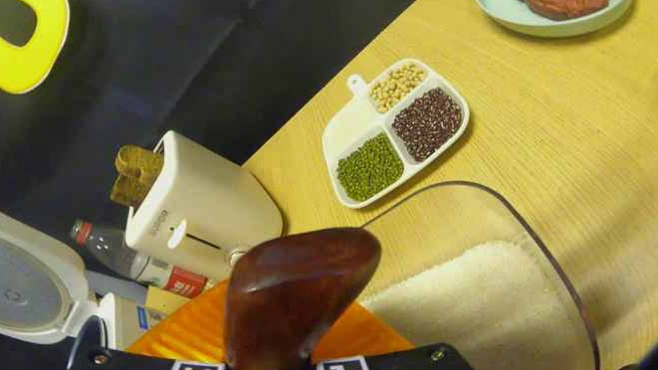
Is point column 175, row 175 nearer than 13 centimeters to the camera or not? Nope.
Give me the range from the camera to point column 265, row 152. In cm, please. About 54.8 centimeters.
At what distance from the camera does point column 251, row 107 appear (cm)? About 56.6 centimeters.
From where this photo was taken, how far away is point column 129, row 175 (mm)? About 316 millimeters.
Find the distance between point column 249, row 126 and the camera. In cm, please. About 58.7 centimeters.
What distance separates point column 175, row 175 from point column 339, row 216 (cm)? About 17.9 centimeters.
